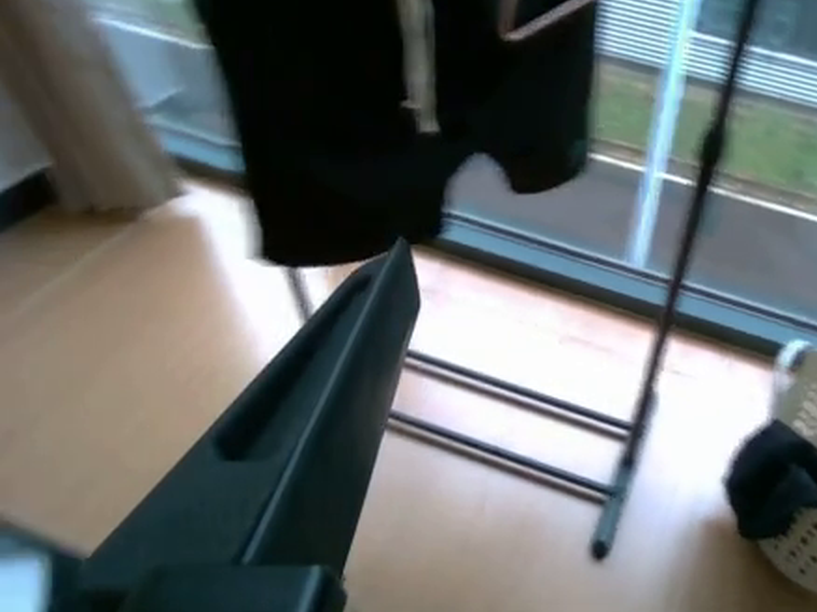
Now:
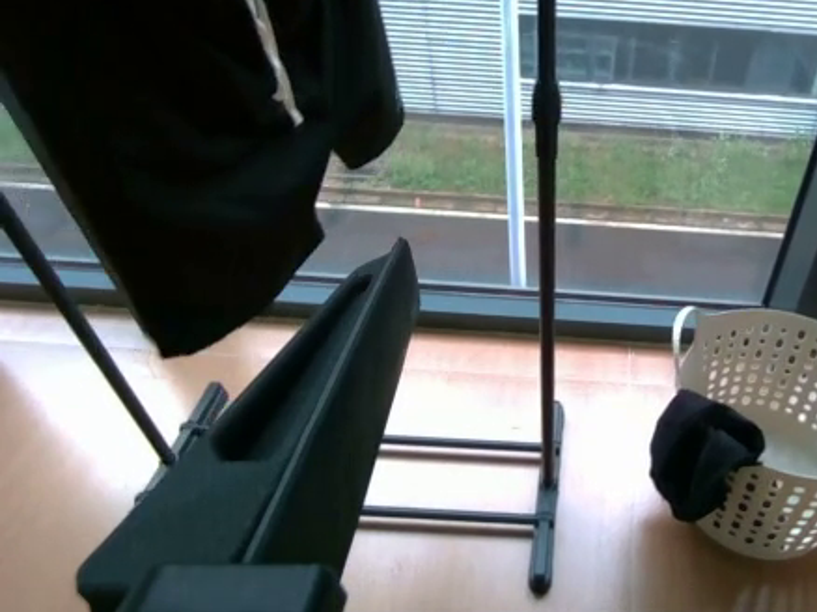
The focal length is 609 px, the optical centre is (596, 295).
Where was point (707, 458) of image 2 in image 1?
[782, 490]
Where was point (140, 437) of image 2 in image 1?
[301, 320]
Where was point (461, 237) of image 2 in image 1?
[598, 192]
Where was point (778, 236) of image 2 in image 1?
out of view
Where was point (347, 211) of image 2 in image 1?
hidden
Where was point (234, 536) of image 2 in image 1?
on the gripper
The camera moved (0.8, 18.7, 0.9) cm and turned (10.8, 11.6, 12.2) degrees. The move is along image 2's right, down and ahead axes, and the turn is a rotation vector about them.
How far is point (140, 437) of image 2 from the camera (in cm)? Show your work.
In image 1: (301, 320)
Lens distortion: too large to triangulate
Depth ≈ 114.5 cm
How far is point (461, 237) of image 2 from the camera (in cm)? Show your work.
In image 1: (598, 192)
Lens distortion: small
With the camera's turn undone = (598, 192) rotated by (-10.8, -11.6, -12.2) degrees = (465, 321)
Parallax in y = 321 − 237 = 84 px
Pixels from centre = 321 − 295 = 26 px
Depth = (focal length × move down − pixels from centre × move ahead) / parallax = (609 × 18.7 − 26 × 0.9) / 84 = (11388.3 − 23.4) / 84 = 11364.9 / 84 = 135.3 cm
